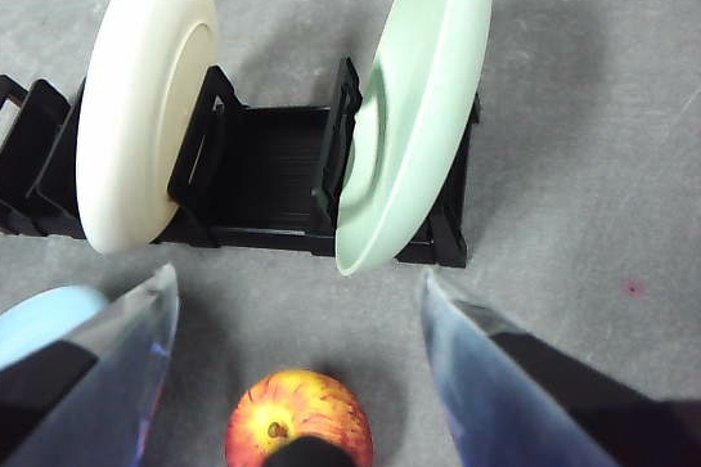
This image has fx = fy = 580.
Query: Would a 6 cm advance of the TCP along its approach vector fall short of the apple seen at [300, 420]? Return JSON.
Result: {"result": true}
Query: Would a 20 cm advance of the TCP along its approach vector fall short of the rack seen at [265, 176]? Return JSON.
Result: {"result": true}
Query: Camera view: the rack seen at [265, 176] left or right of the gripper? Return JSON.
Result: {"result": "left"}
